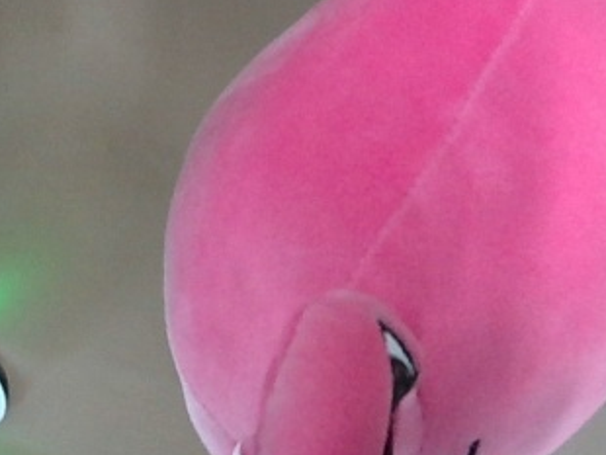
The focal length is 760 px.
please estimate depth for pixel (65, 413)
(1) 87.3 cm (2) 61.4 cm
1
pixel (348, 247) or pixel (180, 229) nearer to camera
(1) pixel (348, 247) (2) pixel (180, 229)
1
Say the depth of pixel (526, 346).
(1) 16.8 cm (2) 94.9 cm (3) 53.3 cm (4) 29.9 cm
1
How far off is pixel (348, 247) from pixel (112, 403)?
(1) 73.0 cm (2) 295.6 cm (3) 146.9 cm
1
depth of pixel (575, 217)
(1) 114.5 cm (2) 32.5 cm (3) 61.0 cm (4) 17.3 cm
4
